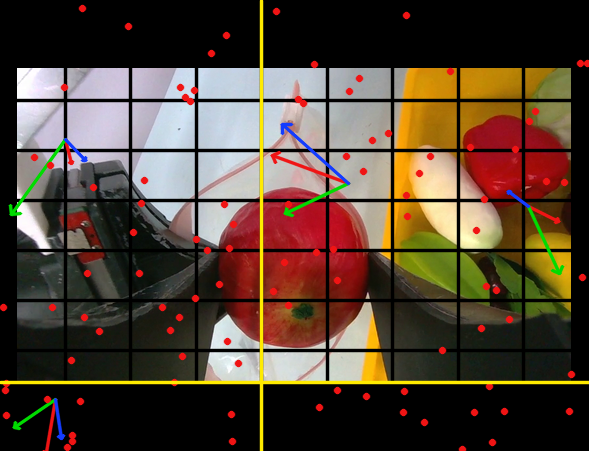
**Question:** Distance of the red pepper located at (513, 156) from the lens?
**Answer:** 258 millimetres.

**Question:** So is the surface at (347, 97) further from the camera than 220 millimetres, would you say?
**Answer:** Yes.

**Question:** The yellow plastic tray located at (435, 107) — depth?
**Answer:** 356 millimetres.

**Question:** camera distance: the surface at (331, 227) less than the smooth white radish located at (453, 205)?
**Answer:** Yes.

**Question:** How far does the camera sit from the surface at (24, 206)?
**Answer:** 85 millimetres.

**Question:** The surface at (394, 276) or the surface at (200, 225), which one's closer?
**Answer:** The surface at (394, 276).

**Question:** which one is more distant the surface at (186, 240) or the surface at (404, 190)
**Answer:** The surface at (404, 190).

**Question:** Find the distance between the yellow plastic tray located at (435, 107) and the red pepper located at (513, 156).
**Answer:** 133 millimetres.

